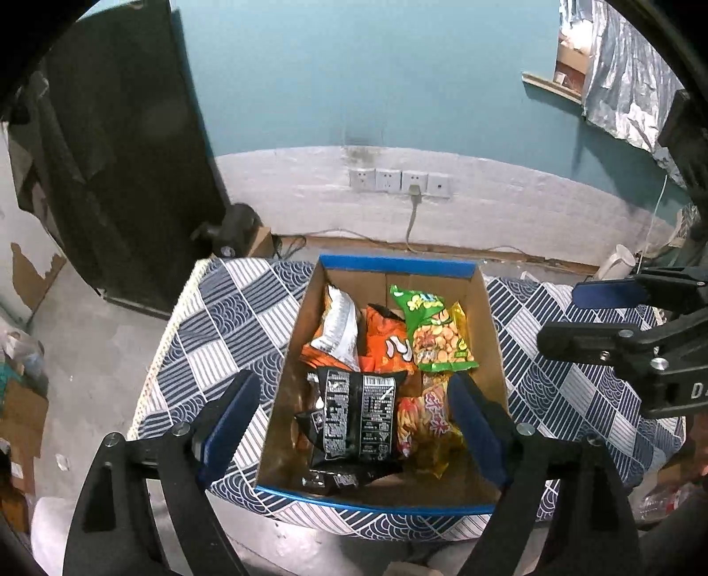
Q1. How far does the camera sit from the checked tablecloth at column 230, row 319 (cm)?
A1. Approximately 45.0 cm.

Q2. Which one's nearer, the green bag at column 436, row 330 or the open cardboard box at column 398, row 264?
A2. I'd say the green bag.

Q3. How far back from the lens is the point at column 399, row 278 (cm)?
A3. It's roughly 38.8 cm from the lens.

